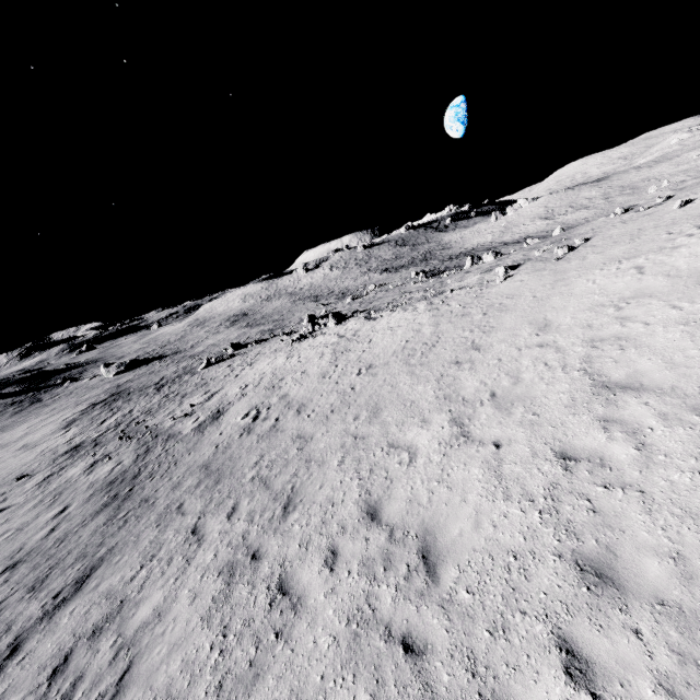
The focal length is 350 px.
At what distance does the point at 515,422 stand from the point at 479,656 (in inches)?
183

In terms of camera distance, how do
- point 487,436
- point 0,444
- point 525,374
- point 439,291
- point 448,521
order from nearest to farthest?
1. point 448,521
2. point 487,436
3. point 525,374
4. point 439,291
5. point 0,444

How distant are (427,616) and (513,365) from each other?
22.9 ft

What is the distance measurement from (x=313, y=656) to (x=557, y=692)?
328 centimetres

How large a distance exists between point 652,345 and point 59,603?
15.6 meters

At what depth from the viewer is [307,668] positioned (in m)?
5.14

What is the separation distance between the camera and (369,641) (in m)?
5.13

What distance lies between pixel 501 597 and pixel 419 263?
7945cm

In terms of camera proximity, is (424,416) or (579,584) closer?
(579,584)

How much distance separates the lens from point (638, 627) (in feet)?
13.1

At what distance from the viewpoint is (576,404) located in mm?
7496

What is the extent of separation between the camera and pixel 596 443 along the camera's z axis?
6.40m

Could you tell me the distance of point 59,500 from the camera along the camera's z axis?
15.5 m

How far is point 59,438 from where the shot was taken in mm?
30422

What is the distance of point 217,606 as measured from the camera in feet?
22.5

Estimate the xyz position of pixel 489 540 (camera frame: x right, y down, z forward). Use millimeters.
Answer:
(2280, 3121, 5723)

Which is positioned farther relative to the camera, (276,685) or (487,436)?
(487,436)

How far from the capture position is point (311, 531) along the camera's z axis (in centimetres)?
773

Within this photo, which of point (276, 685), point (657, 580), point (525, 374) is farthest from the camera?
point (525, 374)

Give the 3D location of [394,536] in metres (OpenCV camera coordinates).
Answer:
(0.84, 3.54, 6.65)

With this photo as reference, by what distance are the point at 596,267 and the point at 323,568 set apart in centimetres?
1344

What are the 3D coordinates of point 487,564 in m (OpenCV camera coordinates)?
(2.12, 3.31, 5.39)

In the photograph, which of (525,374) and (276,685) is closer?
(276,685)
